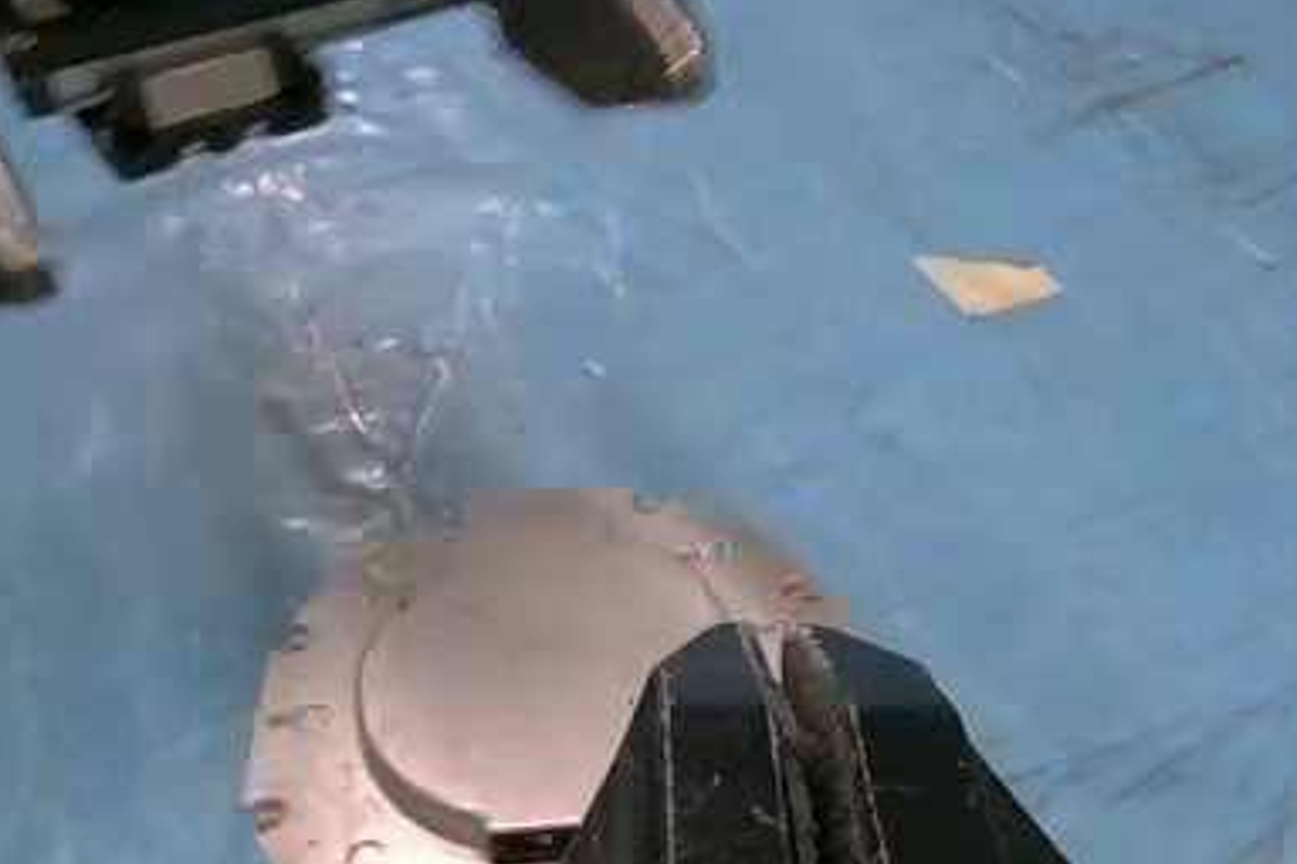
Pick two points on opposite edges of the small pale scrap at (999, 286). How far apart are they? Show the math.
Physical size ≈ 2.8 cm
Endpoints: (936, 286), (1058, 286)
Size in pixels = 1058 − 936 = 122 px
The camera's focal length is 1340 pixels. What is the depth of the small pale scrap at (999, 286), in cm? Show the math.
Distance = focal length × physical size ÷ size in pixels = 1340 × 2.8 ÷ 122 = 30.8 cm
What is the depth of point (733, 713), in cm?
8.1
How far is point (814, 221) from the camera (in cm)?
33.9
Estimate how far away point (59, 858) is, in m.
0.232
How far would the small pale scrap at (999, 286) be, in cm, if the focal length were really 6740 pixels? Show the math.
Distance = focal length × physical size ÷ size in pixels = 6740 × 2.8 ÷ 122 = 154.7 cm
